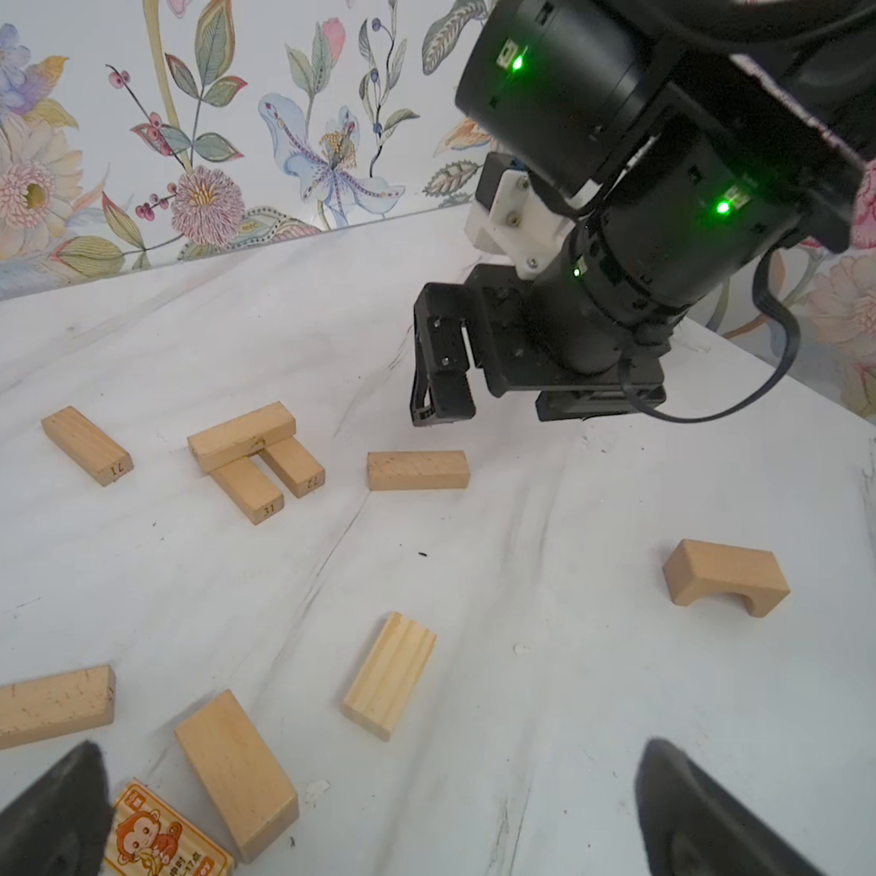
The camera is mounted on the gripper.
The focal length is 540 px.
> how far in front of the tool tip is the curved block at x=705, y=568, along the approach
Use meters. Number only.
0.211
> Whether the plain block at x=235, y=765 is to the gripper's right. Yes or no?
No.
> Looking down from my wrist, is the curved block at x=705, y=568 off to my left? Yes or no?
No.
